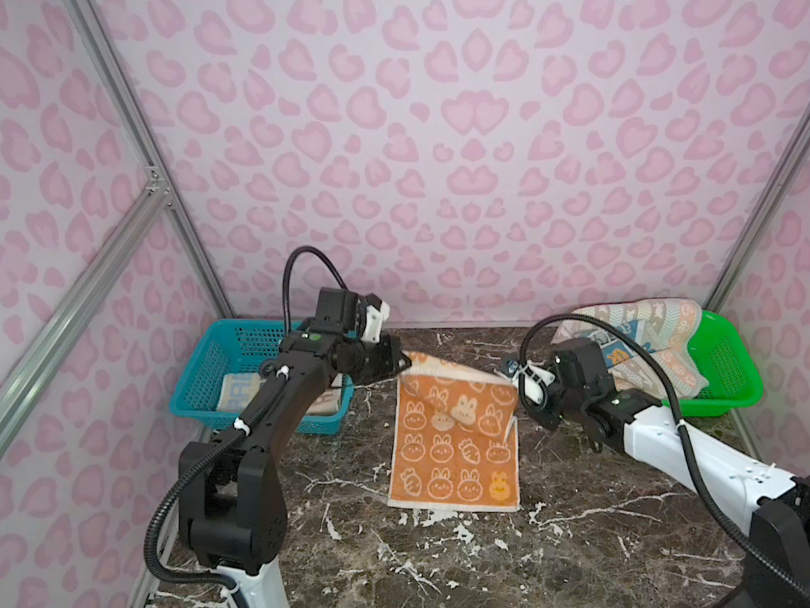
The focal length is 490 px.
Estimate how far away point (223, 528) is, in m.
0.50
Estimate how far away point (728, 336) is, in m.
1.10
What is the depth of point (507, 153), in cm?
94.7
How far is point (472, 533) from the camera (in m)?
0.90
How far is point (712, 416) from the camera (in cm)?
105.7
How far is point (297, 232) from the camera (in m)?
1.07
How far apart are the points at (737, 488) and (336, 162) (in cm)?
85.8
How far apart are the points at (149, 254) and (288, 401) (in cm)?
58.8
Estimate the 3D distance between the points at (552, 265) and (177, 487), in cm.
92.2
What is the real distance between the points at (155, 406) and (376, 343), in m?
0.48
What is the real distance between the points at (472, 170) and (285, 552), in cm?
80.0
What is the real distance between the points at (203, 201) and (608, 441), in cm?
89.9
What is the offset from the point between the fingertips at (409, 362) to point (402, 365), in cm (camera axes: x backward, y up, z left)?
2.0, -0.6, 1.0
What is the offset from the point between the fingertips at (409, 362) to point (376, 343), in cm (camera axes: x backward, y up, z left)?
8.8, 3.0, 4.8
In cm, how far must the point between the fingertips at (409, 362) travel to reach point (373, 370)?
11.4
